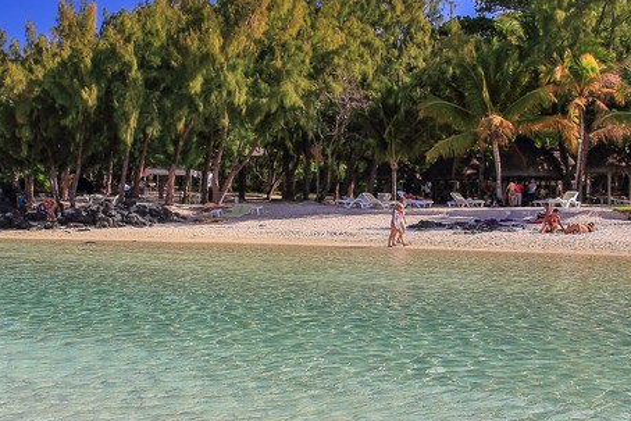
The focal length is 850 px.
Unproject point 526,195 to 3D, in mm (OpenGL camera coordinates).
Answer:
(11926, 835, -48853)

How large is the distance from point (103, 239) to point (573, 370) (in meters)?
24.5

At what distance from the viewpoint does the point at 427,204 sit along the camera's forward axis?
4212 cm

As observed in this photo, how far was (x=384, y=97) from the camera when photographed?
42.8m

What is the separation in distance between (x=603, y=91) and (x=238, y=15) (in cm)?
1587

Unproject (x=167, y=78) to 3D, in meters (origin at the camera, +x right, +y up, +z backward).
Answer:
(-6.21, 5.50, -35.67)

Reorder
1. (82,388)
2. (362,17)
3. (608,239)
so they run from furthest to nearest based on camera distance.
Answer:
(362,17), (608,239), (82,388)

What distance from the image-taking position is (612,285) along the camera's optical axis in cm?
1633

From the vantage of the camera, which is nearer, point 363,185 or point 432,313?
point 432,313

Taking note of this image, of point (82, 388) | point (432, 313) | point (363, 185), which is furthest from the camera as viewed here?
point (363, 185)

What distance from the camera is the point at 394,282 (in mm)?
16592

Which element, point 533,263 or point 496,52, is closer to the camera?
point 533,263

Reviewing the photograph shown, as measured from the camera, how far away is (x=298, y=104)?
37257 millimetres

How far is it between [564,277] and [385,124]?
87.5ft

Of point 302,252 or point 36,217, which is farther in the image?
point 36,217

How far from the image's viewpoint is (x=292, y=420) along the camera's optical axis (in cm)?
644

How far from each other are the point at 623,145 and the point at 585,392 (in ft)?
130

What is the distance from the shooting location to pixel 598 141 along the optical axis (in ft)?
137

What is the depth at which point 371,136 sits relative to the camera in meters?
45.1

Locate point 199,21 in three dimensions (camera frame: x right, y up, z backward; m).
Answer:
(-5.05, 8.16, -37.09)

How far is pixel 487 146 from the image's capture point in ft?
133

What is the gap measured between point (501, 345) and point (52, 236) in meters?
25.9

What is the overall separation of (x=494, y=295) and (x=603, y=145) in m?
34.0
